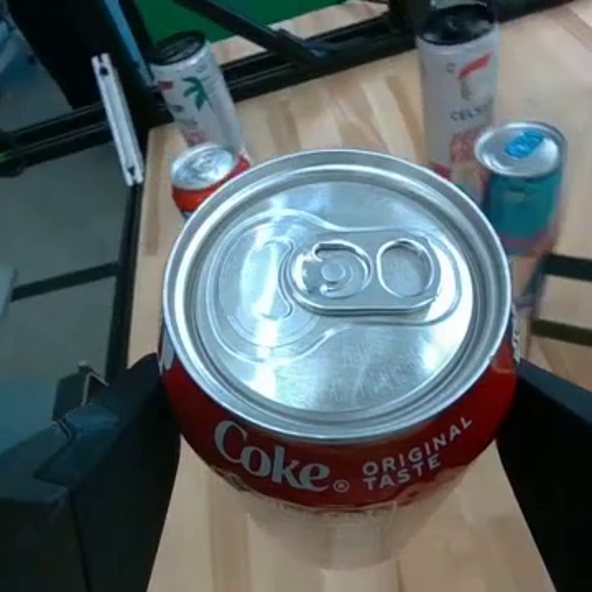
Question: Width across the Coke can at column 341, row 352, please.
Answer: 6.1 centimetres.

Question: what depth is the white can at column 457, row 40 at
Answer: 36.5 centimetres.

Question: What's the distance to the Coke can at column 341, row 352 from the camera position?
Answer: 8.1 centimetres.

